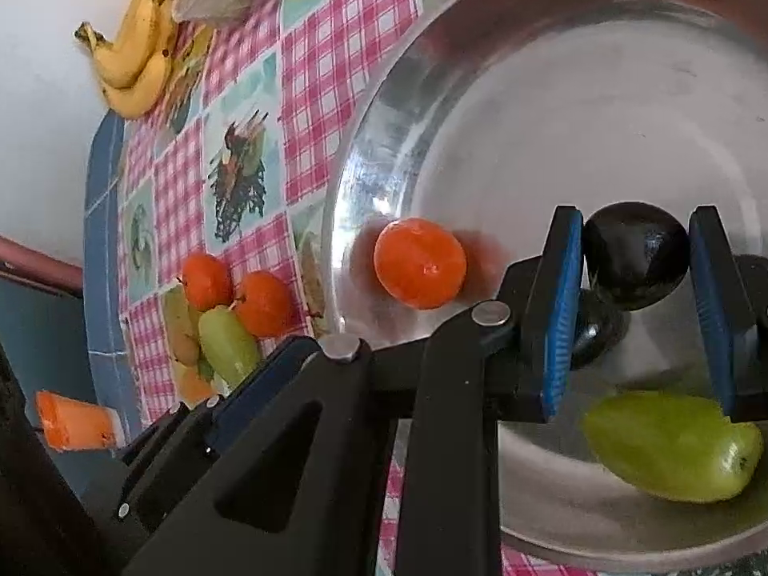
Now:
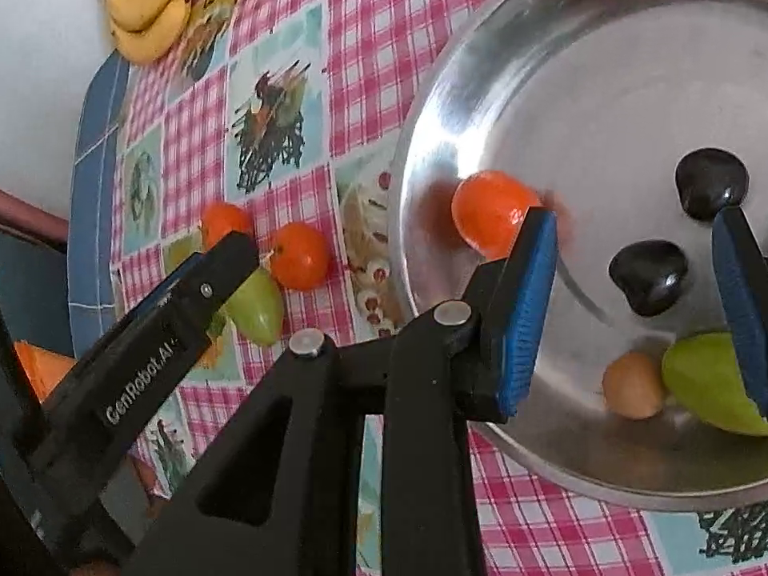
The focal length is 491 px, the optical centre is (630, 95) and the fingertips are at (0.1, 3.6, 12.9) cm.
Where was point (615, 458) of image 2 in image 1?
[559, 516]
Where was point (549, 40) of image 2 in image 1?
[466, 74]
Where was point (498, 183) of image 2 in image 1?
[415, 231]
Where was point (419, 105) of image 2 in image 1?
[345, 153]
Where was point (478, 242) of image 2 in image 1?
[400, 292]
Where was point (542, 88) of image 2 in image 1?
[461, 125]
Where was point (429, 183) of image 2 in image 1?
[357, 233]
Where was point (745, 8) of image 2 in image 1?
[666, 18]
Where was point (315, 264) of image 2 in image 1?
[275, 312]
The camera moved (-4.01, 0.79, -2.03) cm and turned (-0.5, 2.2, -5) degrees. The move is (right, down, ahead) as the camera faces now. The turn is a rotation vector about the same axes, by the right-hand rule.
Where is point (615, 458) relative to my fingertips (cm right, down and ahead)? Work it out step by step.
In image 1: (559, 516)
Lens distortion: too large to triangulate
Depth by eye ≈ 14.2 cm
Right of the camera ≈ -0.5 cm
Down from the camera ≈ 13.2 cm
From the fingertips = (right, down, depth) - fingertips = (-0.5, 13.2, 14.2) - (0.1, 3.6, 12.9) = (-0.6, 9.6, 1.3) cm
Is that point where the fingertips would close? no
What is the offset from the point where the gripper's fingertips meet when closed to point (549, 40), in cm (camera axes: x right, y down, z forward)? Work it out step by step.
In image 1: (466, 74)
Lens distortion: small
With the camera's turn undone = (466, 74) rotated by (0.5, -2.2, 5) degrees = (447, 54)
Disparity in x = 447 - 549 = -102 px
Pixels from centre = 447 - 630 = -183 px
Depth = (focal length · move right - pixels from centre · move ahead) / disparity = (491 · (-4.01) - (-183) · (-2.03)) / (-102) = (-1968.91 - 371.49) / (-102) = -2340.4 / (-102) = 22.9 cm
Right of the camera = (x - centre x) · depth / focal length = (549 - 630) · 22.9 / 491 = -3.8 cm
Down from the camera = (y - centre y) · depth / focal length = (40 - 95) · 22.9 / 491 = -2.6 cm
From the fingertips = (right, down, depth) - fingertips = (-3.8, -2.6, 22.9) - (0.1, 3.6, 12.9) = (-3.9, -6.2, 10.0) cm
Is that point where the fingertips would close? no
